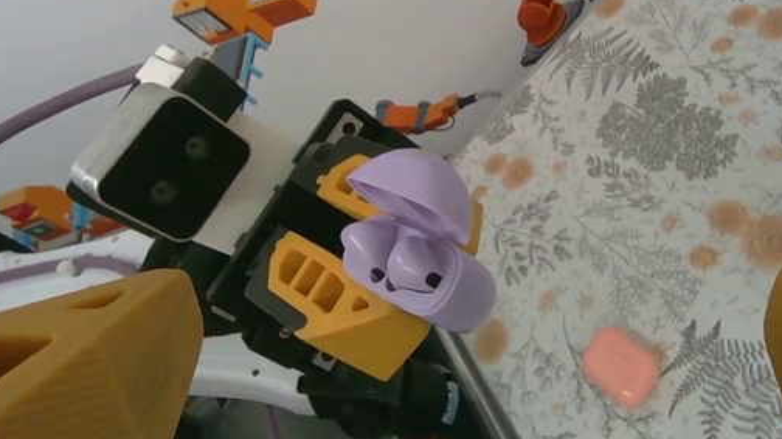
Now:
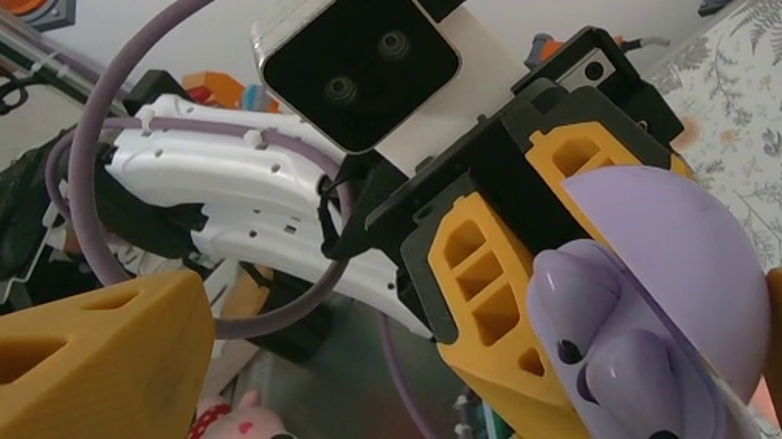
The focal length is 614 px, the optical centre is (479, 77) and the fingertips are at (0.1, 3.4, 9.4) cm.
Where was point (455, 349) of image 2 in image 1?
[307, 328]
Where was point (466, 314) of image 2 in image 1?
[308, 303]
